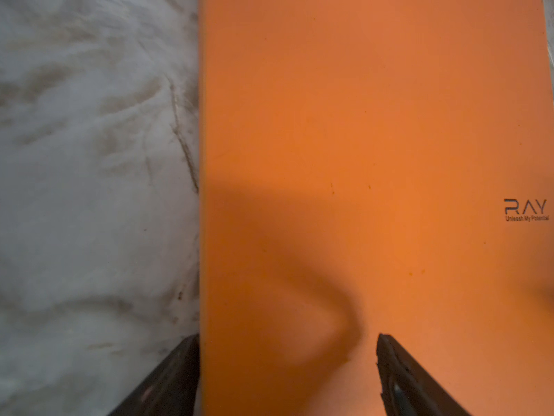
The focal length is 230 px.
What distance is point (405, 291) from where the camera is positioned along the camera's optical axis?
0.346 feet

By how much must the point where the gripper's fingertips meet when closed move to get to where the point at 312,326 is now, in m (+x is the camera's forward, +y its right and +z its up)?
(0.003, 0.011, 0.008)

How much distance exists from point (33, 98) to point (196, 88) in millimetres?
55

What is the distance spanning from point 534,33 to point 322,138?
0.633 ft

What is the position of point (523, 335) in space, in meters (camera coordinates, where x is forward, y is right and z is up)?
(0.118, 0.136, -0.065)

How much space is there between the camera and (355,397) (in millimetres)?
94

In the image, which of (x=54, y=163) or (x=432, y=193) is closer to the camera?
(x=54, y=163)

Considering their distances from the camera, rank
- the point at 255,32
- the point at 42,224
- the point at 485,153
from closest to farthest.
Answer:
the point at 42,224
the point at 255,32
the point at 485,153

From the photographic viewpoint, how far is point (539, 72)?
0.517 ft

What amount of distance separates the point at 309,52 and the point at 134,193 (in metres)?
0.097

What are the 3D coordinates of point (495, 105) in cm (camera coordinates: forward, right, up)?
(14.1, 13.7, 6.0)

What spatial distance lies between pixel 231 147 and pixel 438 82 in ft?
0.405

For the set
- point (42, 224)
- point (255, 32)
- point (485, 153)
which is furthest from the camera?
point (485, 153)

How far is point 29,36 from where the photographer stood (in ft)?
0.297

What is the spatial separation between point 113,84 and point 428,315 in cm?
16.7

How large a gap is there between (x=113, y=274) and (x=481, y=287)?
0.172 meters

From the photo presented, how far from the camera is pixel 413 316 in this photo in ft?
0.342

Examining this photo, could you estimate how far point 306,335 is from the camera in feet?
0.309

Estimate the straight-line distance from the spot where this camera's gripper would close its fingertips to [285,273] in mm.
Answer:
30

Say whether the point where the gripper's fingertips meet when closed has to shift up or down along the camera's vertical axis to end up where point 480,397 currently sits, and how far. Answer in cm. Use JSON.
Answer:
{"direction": "down", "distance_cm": 3.2}

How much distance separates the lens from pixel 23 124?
3.38 inches

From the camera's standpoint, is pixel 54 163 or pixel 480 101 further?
pixel 480 101

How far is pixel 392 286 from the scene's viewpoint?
0.104 meters

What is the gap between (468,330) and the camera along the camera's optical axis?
0.361 feet

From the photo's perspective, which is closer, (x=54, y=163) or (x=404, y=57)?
(x=54, y=163)

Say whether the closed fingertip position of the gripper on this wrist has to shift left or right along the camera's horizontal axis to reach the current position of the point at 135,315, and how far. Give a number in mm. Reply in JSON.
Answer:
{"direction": "left", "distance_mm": 57}

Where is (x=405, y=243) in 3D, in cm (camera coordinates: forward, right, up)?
(10.9, 6.2, -1.6)
